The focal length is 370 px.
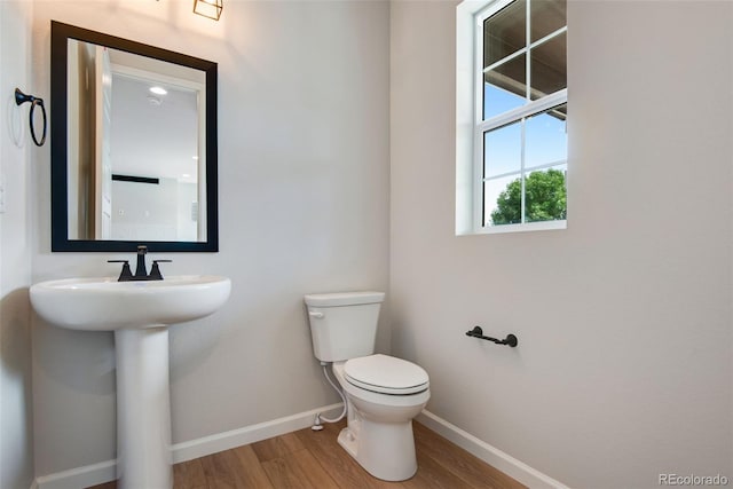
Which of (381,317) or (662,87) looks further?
(381,317)

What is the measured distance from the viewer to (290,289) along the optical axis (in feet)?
6.45

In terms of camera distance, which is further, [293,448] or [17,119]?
[293,448]

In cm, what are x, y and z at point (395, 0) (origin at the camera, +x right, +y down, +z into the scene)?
(18, -152, 228)

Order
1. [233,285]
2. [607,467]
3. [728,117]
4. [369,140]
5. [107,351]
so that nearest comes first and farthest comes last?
[728,117] < [607,467] < [107,351] < [233,285] < [369,140]

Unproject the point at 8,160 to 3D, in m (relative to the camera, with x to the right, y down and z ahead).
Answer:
(-1.16, -0.27, 1.19)

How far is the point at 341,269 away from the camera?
2.14 m

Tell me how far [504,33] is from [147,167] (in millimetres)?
1822

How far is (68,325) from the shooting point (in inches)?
44.9

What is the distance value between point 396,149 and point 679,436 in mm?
1822

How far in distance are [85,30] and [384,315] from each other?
199 centimetres

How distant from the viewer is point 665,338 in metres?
1.12

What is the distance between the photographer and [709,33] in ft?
3.39

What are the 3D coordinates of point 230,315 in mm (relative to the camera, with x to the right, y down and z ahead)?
(-665, 348, 1794)

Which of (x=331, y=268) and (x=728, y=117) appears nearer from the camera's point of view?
(x=728, y=117)

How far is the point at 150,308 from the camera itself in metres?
1.15

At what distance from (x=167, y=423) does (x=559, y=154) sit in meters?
1.93

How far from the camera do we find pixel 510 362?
1.59m

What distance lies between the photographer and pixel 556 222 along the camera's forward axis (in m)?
1.52

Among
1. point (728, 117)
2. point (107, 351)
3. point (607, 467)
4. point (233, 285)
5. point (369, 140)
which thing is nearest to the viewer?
point (728, 117)

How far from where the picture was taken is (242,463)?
167 cm

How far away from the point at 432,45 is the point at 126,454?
2.33 metres

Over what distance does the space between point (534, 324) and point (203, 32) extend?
1997 millimetres
